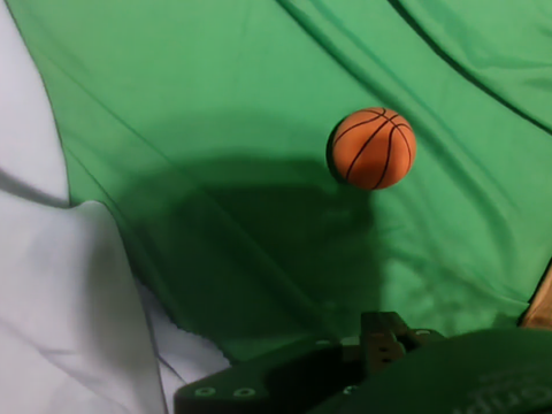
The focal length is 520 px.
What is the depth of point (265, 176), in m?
0.405
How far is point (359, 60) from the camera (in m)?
0.391
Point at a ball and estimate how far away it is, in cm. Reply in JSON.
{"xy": [373, 138], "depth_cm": 35.4}
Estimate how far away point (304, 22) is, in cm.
38.1
